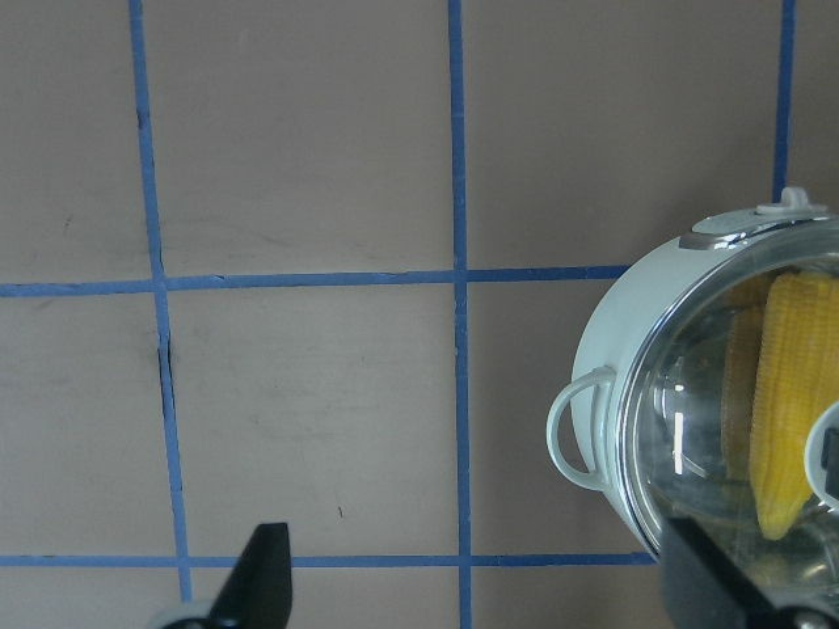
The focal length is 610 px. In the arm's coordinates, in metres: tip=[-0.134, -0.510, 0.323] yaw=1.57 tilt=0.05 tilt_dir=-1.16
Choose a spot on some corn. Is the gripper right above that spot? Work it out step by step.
Corn: at (796, 387)
Where the gripper would land: (459, 337)
Gap right in the picture: about 0.211 m
Gap up in the picture: about -0.019 m
Picture right, in the arm's axes = (cos(yaw), sin(yaw)) = (cos(1.57), sin(1.57)) = (0.001, 1.000)
Picture up, in the arm's axes = (-sin(yaw), cos(yaw)) = (-1.000, 0.001)
Move = gap right * picture right + gap up * picture up = 0.211 * (0.001, 1.000) + (-0.019) * (-1.000, 0.001) = (0.019, 0.211) m
Target = tip + move = (-0.134, -0.510) + (0.019, 0.211) = (-0.115, -0.299) m
Distance to move = sqrt(0.019^2 + 0.211^2) = 0.212 m
Lined up (within 0.02 m)? 0.212 >= 0.02, so no
